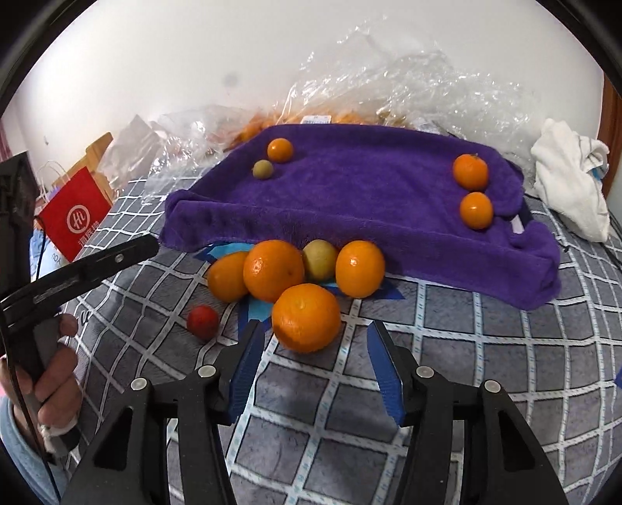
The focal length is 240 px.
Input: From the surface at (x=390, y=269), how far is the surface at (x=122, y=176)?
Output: 65.2 cm.
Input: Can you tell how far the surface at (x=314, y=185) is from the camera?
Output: 24.4 cm.
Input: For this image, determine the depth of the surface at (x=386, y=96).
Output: 31.5 cm.
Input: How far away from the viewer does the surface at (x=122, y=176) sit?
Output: 43.4 cm.
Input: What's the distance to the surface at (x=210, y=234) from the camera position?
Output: 20.4 cm.
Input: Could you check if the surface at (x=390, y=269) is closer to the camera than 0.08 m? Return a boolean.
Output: False
